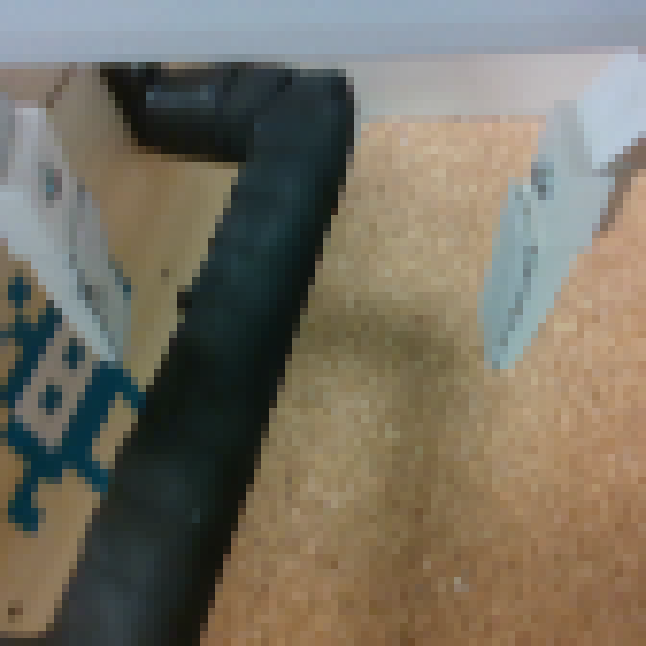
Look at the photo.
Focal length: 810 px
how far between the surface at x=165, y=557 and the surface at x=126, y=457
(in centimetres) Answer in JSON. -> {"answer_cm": 2.4}
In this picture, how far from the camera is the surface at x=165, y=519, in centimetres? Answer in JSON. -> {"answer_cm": 17.3}
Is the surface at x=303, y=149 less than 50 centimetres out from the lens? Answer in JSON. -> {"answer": true}
